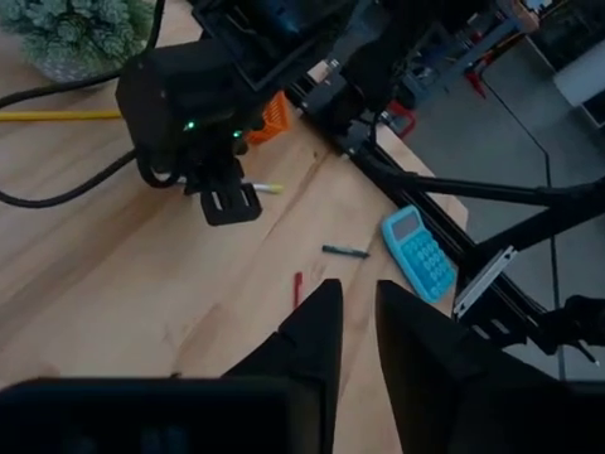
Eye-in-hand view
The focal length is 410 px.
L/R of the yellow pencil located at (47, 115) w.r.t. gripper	left
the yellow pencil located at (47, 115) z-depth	41.0 centimetres
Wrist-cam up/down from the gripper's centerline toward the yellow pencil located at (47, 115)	up
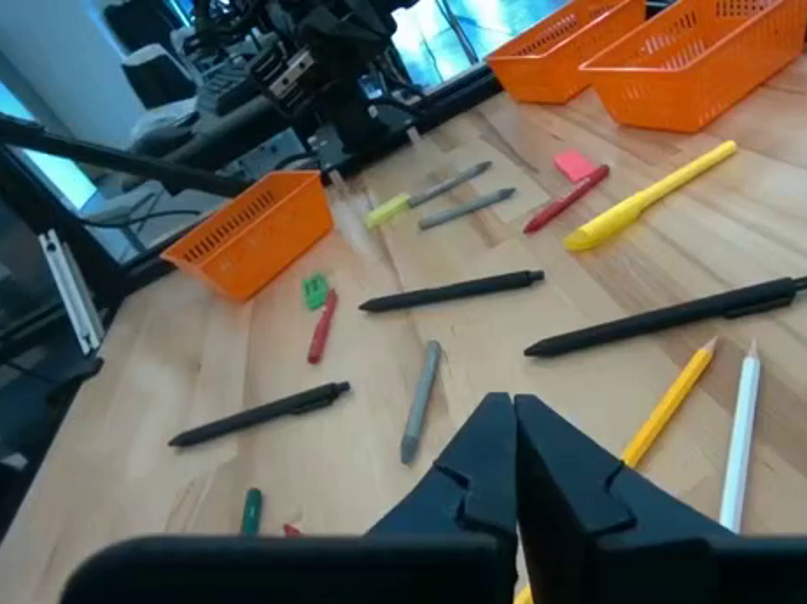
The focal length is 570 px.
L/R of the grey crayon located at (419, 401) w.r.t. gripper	left
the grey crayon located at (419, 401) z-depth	31.9 centimetres
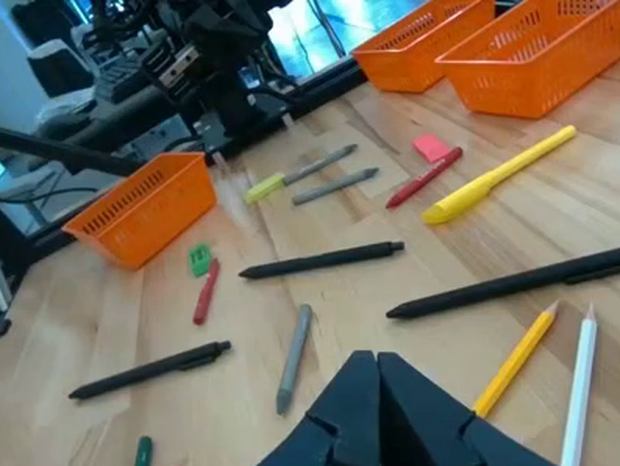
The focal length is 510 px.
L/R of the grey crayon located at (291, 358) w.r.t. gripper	left
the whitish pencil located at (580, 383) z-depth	22.6 centimetres
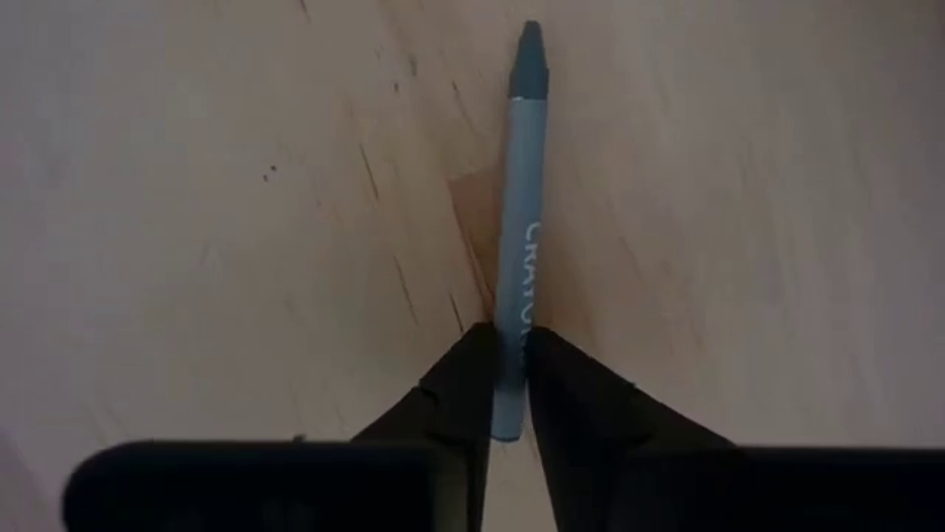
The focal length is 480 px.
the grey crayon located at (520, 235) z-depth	9.7 centimetres
